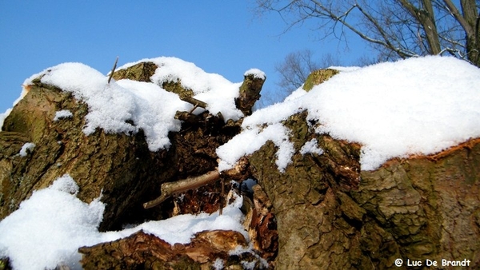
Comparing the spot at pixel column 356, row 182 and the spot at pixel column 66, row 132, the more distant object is the spot at pixel column 66, row 132.
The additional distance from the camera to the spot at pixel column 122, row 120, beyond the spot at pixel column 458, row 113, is 13.5 inches.
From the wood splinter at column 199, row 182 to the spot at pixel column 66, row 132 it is 13.3 inches.
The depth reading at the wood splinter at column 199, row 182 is 32.2 inches.
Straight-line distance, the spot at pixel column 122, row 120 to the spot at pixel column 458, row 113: 27.0 inches.
